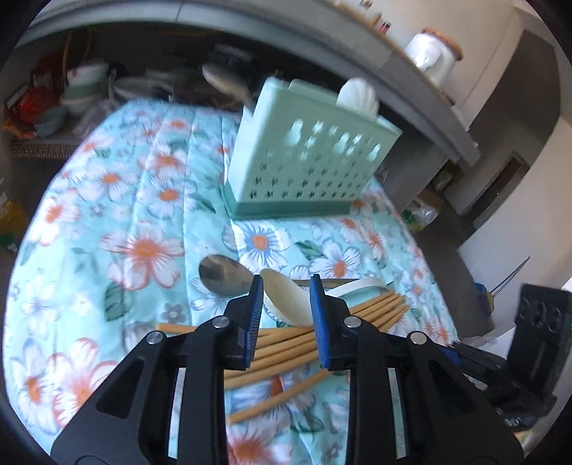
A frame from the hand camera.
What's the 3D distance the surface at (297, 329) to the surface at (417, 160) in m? 0.690 m
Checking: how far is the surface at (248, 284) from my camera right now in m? 0.176 m
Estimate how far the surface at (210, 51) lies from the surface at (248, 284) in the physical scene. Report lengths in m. 0.737 m
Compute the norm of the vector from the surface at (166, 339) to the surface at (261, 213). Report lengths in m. 0.176 m
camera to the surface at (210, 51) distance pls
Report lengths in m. 0.510 m
